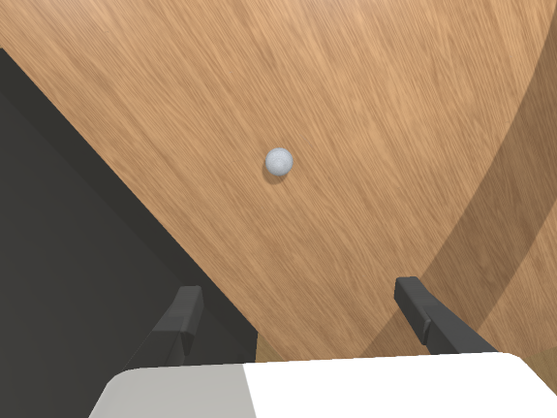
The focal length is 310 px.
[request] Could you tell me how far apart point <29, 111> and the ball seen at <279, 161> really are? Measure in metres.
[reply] about 0.743 m
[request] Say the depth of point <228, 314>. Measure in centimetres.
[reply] about 107.5 cm
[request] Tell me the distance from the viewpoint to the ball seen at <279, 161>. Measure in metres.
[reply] about 0.423 m
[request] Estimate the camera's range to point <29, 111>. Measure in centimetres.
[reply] about 77.7 cm
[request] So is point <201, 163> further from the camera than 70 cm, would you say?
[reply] nope
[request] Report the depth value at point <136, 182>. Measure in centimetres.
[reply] about 47.8 cm
